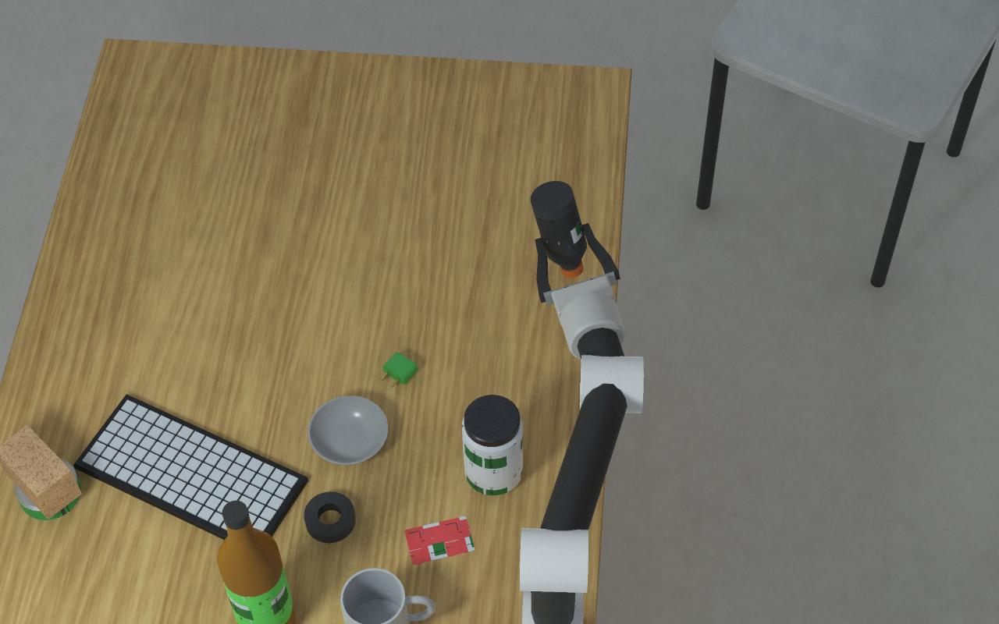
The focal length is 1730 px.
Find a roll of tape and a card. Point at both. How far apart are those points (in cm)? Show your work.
Roll of tape: at (325, 505), depth ≈ 235.1 cm
Card: at (439, 540), depth ≈ 233.5 cm
Gap across the image ≈ 16.3 cm
Depth gap = 235.1 - 233.5 = 1.6 cm
Straight-line distance = √(gap across the image² + depth gap²) = √(16.3² + 1.6²) = 16.4 cm
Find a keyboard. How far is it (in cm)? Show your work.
Pixel: (187, 469)
Opposite edges: (171, 514), (209, 432)
Span in pixels = √((209 - 171)² + (514 - 432)²) = 90 px
True span ≈ 12.9 cm
Distance from the camera = focal length · true span / span in pixels = 1730 · 12.9 / 90 = 248.0 cm
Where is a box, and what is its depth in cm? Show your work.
Pixel: (38, 472)
Opposite edges: (7, 438), (68, 504)
Span in pixels = √((68 - 7)² + (504 - 438)²) = 90 px
True span ≈ 11.9 cm
Distance from the camera = focal length · true span / span in pixels = 1730 · 11.9 / 90 = 228.7 cm
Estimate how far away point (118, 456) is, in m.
2.398
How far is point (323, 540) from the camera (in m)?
2.332
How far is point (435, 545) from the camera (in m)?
2.330
